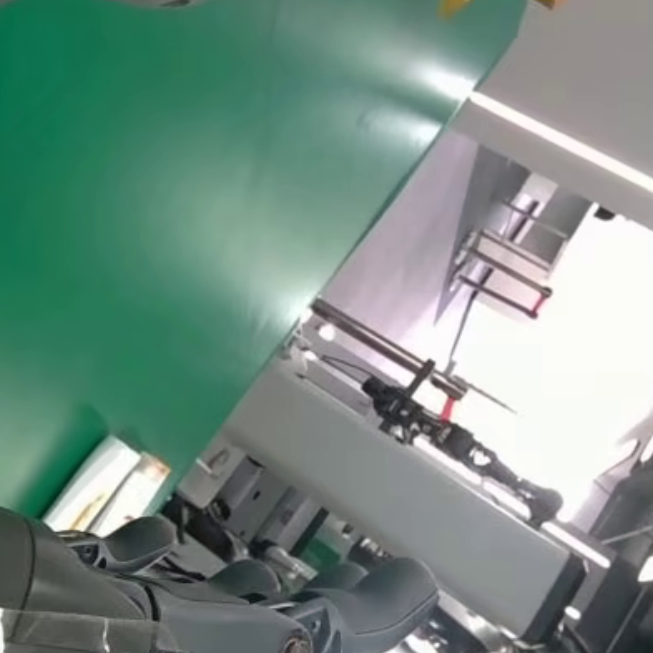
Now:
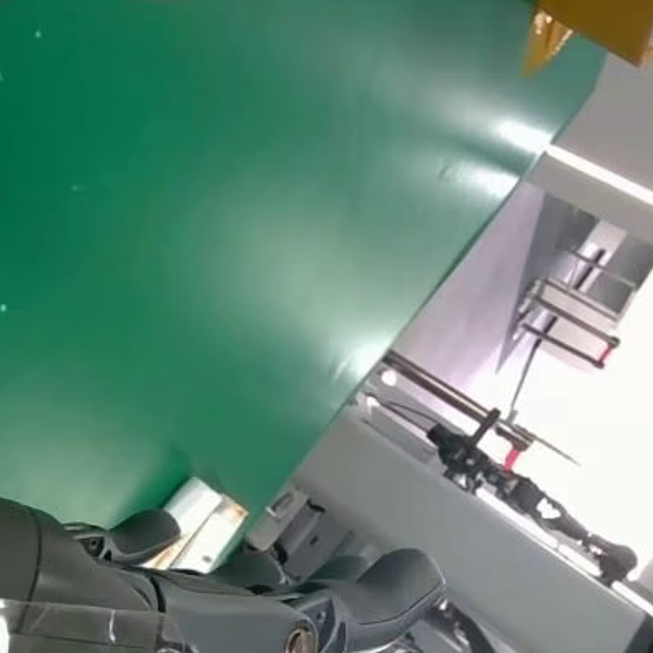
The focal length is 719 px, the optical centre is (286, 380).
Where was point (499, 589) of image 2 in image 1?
[432, 535]
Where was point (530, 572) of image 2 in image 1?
[462, 517]
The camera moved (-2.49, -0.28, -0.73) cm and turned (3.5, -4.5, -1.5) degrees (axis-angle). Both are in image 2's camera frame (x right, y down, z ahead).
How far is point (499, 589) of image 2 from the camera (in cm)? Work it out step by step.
In image 1: (432, 535)
Lens distortion: small
With the camera's turn undone = (432, 535) rotated by (-3.5, 4.5, 1.5) degrees = (490, 590)
Parallax in x = 490 - 499 = -9 px, too small to triangulate
Depth: about 159.7 cm
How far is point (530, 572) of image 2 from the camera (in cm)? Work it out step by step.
In image 1: (462, 517)
Lens distortion: small
With the camera's turn undone = (462, 517) rotated by (-3.5, 4.5, 1.5) degrees = (522, 572)
Parallax in x = 522 - 530 = -8 px, too small to triangulate
Depth: about 159.9 cm
